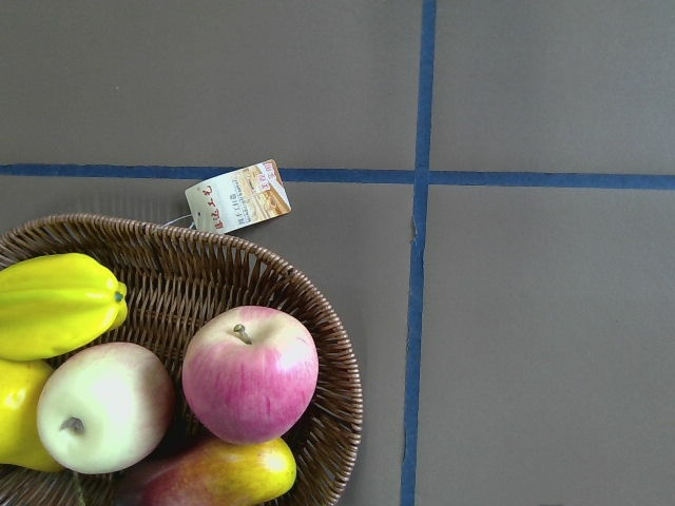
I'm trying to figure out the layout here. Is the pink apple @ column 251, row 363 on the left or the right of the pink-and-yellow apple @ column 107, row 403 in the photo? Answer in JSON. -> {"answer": "right"}
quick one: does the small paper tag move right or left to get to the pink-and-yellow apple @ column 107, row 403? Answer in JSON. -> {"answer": "left"}
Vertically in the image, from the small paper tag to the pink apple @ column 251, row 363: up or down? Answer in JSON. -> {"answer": "down"}
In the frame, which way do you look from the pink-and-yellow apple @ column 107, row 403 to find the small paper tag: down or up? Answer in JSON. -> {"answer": "up"}
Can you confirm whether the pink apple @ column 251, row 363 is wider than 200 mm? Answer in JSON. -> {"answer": false}
